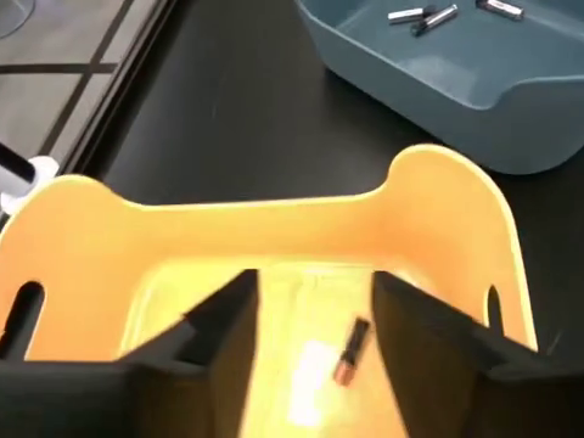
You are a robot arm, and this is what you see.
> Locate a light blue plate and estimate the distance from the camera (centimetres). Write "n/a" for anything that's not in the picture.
n/a
